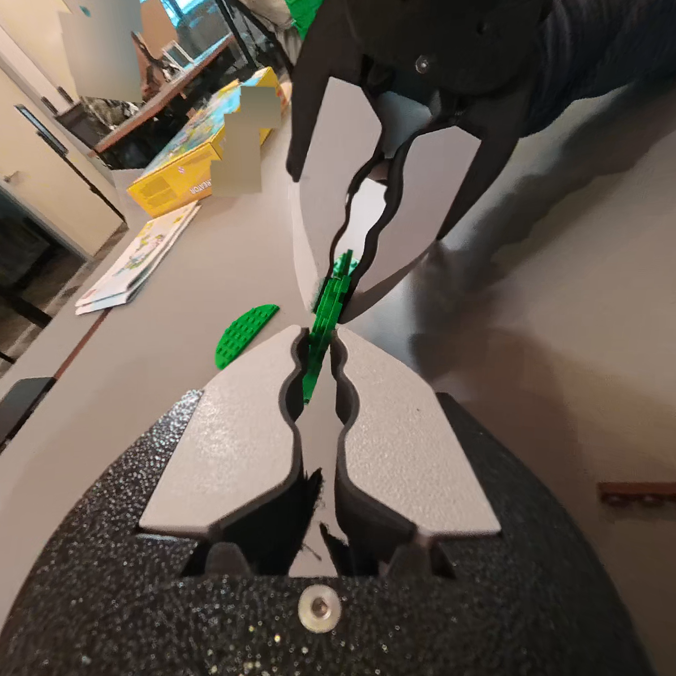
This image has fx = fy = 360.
> Now find how far pixel [483, 166] is from pixel [640, 586].
Options: 31.5 cm | 65.4 cm | 15.2 cm | 135.6 cm
15.2 cm
> In this picture, how far from the camera is pixel [640, 586]?
Options: 4.6 cm | 3.1 cm | 6.9 cm | 10.4 cm
10.4 cm
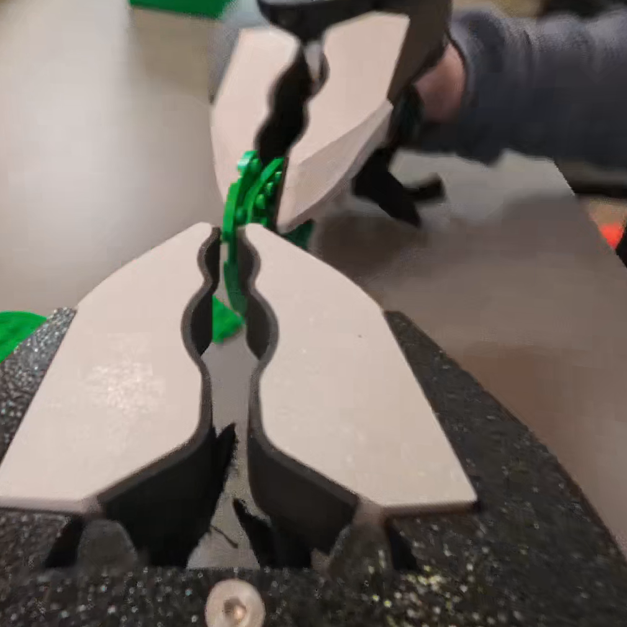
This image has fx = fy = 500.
> Now find how far pixel [612, 231] is from pixel [153, 211].
Options: 355.6 cm | 766.7 cm | 164.9 cm | 76.5 cm
164.9 cm
> In this picture, how far from the camera is pixel [238, 564]?
Options: 16.4 cm | 158.6 cm | 35.0 cm | 74.5 cm
16.4 cm
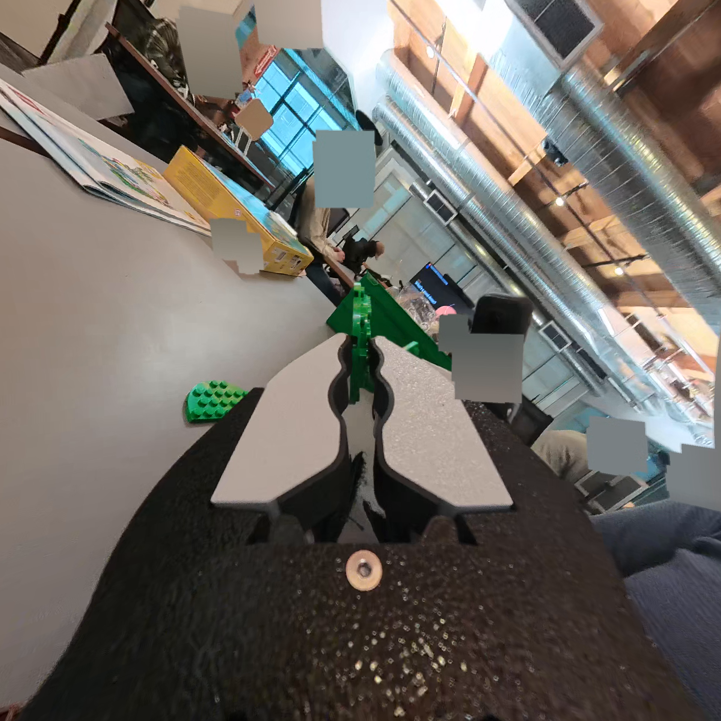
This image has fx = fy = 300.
> Now find how far pixel [373, 449] is from pixel [193, 329].
Options: 21.5 cm | 14.0 cm
21.5 cm
> In this picture, how far from the camera is pixel [589, 289]?
Options: 92.4 cm | 444.0 cm | 202.5 cm
444.0 cm
